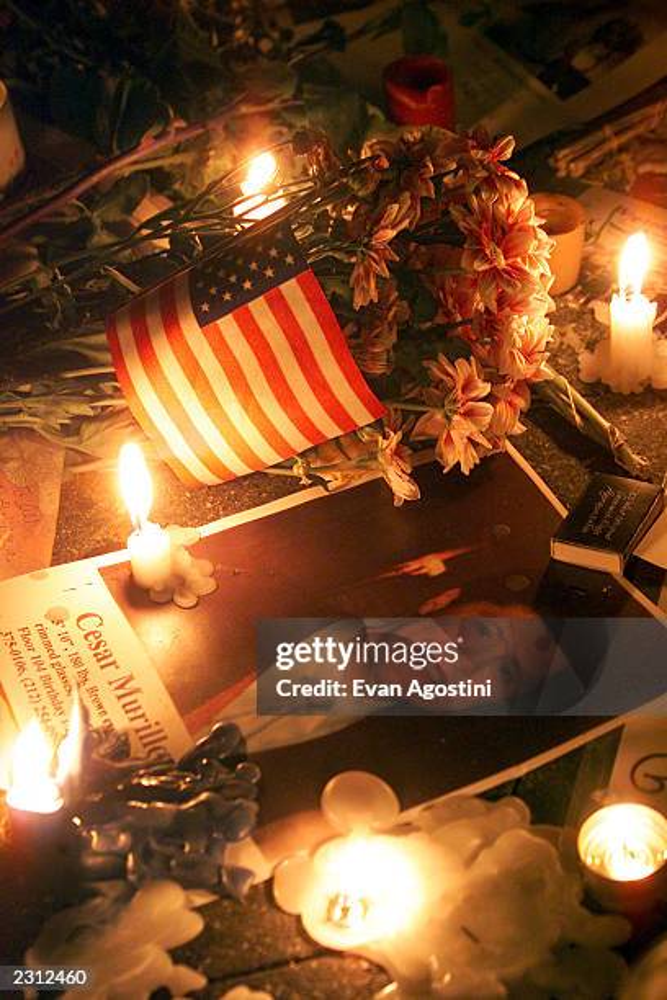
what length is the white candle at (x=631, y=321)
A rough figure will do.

Approximately 8 centimetres

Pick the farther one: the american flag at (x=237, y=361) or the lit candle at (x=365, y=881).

The american flag

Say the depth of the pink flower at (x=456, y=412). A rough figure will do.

Approximately 96 centimetres

